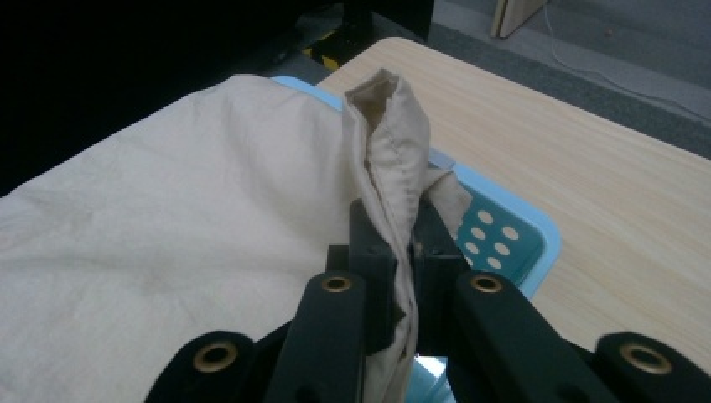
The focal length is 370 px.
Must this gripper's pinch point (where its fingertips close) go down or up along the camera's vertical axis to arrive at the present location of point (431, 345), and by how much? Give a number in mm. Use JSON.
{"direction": "down", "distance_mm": 24}

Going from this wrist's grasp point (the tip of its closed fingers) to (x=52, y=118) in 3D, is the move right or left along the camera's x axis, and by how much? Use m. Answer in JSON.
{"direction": "left", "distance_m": 0.723}

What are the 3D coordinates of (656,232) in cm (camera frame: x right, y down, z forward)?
(21.5, 2.2, 25.7)

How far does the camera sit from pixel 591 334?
0.22 meters

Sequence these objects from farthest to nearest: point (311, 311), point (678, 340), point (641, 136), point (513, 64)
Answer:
point (513, 64)
point (641, 136)
point (678, 340)
point (311, 311)

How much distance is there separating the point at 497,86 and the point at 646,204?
16.7 centimetres

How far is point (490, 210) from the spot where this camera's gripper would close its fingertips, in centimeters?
9.9

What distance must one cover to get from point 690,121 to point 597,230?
1.42m

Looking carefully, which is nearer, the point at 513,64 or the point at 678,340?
the point at 678,340

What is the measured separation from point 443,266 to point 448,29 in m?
1.81

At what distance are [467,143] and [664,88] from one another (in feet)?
4.98

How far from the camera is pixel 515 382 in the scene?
47 millimetres

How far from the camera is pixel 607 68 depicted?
4.683 ft

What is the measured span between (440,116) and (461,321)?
300 mm

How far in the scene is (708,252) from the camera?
24.6cm

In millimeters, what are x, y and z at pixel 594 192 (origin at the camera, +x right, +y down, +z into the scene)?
(186, -7, 281)

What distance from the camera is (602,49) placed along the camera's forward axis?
4.917ft

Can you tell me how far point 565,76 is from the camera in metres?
1.41

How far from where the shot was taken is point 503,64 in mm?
1470

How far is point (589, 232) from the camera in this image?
0.26 metres

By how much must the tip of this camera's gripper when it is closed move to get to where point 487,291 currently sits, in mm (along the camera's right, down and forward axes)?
(16, 10, -44)

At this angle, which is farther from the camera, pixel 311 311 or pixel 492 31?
pixel 492 31

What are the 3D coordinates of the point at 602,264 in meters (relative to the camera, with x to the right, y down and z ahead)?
(0.169, 0.043, 0.246)

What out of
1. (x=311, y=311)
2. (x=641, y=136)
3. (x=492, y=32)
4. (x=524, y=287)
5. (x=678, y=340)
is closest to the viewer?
(x=311, y=311)

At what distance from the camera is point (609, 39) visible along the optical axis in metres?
1.54

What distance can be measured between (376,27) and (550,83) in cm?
73.3

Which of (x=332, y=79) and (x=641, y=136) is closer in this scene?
(x=641, y=136)
